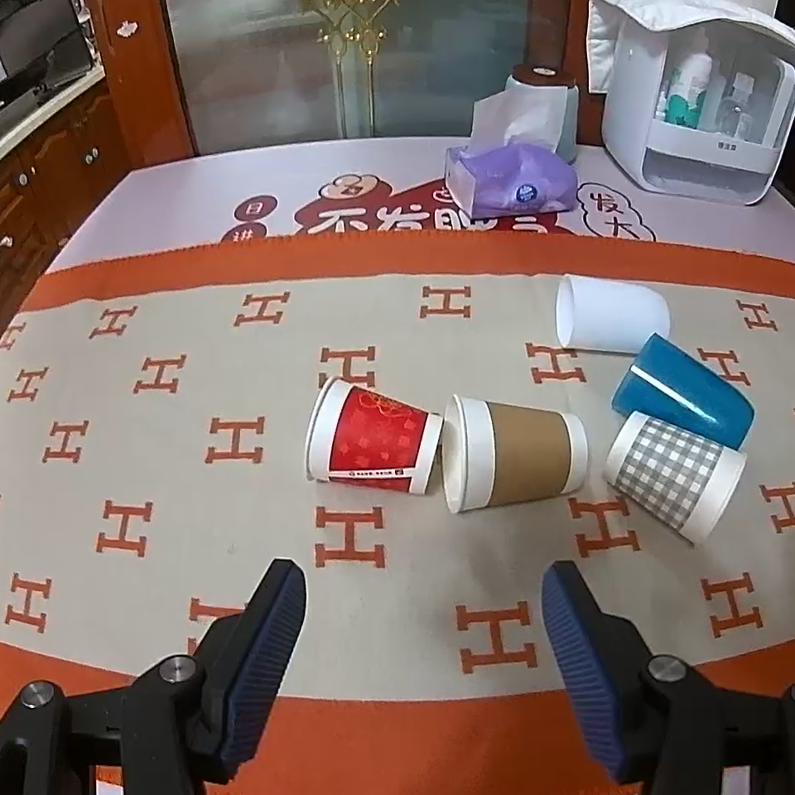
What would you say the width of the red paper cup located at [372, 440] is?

0.082 metres.

